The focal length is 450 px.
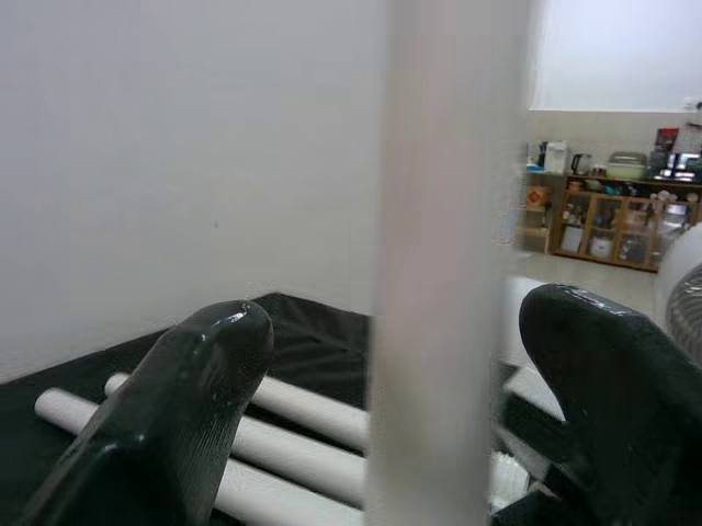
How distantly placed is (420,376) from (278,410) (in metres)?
0.364

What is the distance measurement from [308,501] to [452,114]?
0.309 meters

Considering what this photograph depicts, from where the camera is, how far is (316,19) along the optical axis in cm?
80.7

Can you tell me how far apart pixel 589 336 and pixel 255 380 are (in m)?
0.066

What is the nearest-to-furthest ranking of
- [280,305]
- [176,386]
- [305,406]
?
[176,386] → [305,406] → [280,305]

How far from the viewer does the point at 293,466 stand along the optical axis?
0.351m

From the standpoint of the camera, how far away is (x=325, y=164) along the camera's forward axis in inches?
34.31

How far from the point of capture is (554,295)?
9.1 cm

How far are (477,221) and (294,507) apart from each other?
0.293 metres

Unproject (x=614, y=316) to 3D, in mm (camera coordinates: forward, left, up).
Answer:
(77, -45, -10)

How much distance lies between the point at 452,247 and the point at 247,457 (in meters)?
0.352

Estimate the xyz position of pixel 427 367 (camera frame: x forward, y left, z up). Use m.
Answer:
(0.085, -0.014, -0.020)

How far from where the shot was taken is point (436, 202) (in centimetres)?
8.2

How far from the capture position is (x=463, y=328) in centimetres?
8.4

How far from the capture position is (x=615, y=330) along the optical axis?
75 millimetres

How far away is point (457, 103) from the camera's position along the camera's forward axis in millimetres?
77

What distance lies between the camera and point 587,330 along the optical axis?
80mm

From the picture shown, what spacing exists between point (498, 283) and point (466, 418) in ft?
0.084

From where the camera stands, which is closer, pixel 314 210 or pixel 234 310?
pixel 234 310

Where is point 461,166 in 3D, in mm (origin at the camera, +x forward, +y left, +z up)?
(79, -19, 17)

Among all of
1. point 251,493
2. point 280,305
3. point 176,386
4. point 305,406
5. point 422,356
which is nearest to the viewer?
point 176,386

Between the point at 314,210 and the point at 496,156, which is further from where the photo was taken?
the point at 314,210
